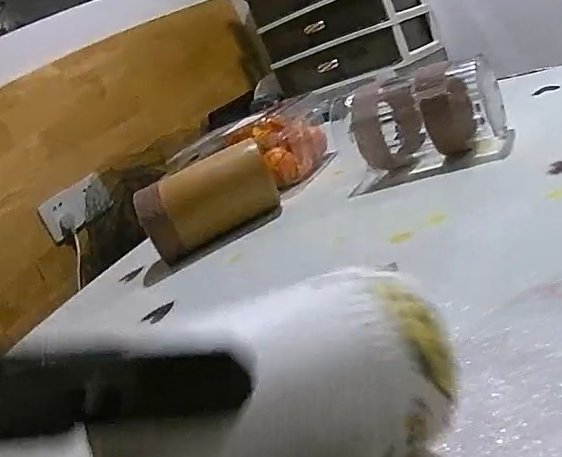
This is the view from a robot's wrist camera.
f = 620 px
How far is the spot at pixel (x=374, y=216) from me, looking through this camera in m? 0.43 m
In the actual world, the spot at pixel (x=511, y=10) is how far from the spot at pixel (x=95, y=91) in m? 0.93 m
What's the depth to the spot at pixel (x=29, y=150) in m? 1.22 m
